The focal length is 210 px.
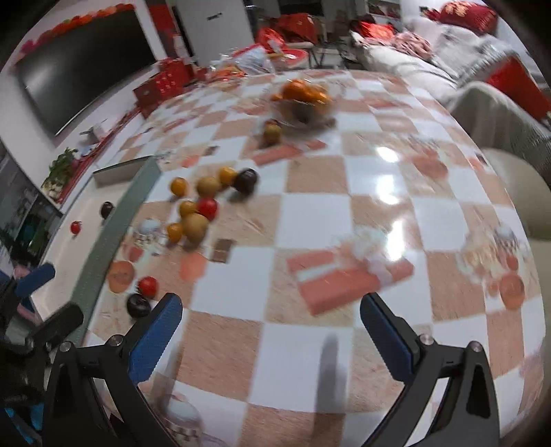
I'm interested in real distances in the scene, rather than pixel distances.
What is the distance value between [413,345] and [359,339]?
74mm

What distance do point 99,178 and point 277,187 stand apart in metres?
0.382

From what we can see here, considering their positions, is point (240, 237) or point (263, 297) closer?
point (263, 297)

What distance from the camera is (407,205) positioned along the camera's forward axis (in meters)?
0.174

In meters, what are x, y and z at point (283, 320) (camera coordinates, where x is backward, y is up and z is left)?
(-0.145, -0.062, -0.010)

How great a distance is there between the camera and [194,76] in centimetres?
207.3

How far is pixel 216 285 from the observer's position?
0.171m

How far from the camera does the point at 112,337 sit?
0.062 meters

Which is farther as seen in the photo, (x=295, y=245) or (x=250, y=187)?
(x=250, y=187)

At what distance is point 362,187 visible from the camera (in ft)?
0.645

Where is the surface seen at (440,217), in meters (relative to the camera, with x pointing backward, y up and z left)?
(-0.159, 0.017, -0.169)

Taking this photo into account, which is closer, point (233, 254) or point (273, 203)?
point (233, 254)

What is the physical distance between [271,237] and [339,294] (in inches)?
2.99

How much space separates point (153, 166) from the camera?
264 mm

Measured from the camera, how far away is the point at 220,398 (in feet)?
0.382

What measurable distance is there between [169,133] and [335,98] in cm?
33.5

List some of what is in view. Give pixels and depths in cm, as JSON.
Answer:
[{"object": "tray", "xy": [103, 213], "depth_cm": 23.6}, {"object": "loose fruits", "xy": [199, 206], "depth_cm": 20.4}]

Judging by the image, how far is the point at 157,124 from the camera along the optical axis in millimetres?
437
